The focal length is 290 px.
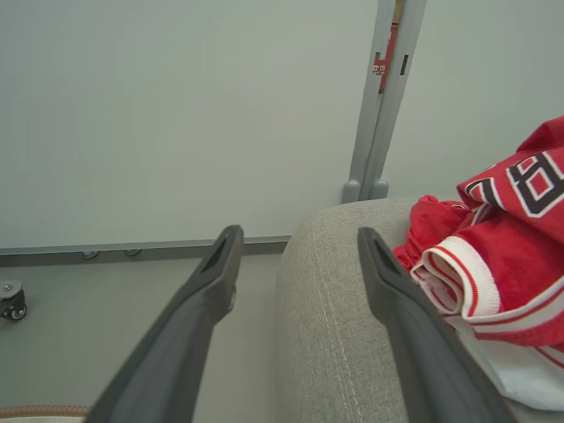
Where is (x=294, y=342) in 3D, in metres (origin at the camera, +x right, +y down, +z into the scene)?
(0.012, 0.131, 0.287)

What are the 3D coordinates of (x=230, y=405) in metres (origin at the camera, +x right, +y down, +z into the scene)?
(-0.088, 0.330, 0.485)

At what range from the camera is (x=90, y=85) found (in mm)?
496

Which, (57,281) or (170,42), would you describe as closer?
(170,42)

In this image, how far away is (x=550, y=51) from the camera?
533mm

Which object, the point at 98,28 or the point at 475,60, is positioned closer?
the point at 98,28

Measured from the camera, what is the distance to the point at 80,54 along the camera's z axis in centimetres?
46.8

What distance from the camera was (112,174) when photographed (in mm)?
593

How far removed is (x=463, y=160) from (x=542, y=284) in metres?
0.62

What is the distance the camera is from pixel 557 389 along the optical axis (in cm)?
17.2

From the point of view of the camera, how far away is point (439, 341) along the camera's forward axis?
0.06 meters

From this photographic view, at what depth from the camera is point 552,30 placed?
1.672 ft

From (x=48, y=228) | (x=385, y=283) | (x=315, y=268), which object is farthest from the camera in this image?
(x=48, y=228)

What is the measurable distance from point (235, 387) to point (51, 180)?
548mm

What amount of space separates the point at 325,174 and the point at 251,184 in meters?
0.17

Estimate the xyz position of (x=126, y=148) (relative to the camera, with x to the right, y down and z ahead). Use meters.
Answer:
(-0.307, -0.123, 0.568)

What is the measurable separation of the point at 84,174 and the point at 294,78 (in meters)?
0.46

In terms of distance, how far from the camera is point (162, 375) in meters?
0.06

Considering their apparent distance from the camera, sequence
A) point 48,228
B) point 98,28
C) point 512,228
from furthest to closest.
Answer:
point 48,228
point 98,28
point 512,228

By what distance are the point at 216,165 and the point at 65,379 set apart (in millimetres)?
483

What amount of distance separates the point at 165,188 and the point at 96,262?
319 mm

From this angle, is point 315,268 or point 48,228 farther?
point 48,228

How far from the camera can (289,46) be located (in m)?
0.50
